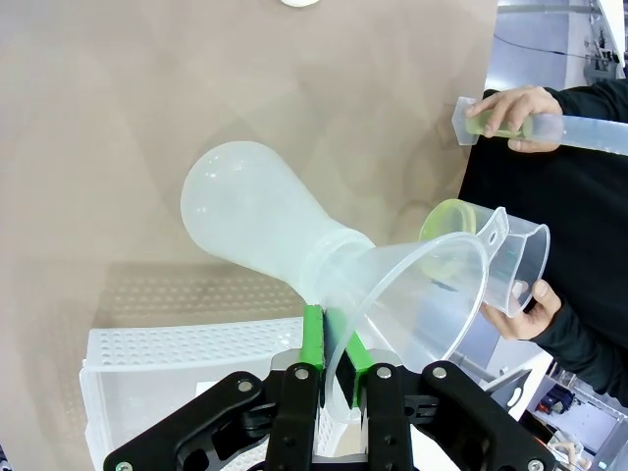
- How much is the distance from the funnel at [412, 293] to the point at [311, 181] (centimeters)? Answer in a sentence.
- That's roughly 20.6 cm.
- How much distance lies between the point at [464, 53] and the point at [334, 343], point to point (centimeters)? Tell me briefly.
- Just about 46.5 cm.
- Quick one: depth of the point at [426, 200] (centimeters)? Answer in a sentence.
- The point at [426, 200] sits about 45.8 cm away.
- What's the camera depth reading for the funnel at [412, 293] (centimeters)? Tell me briefly.
- About 17.7 cm from the camera.
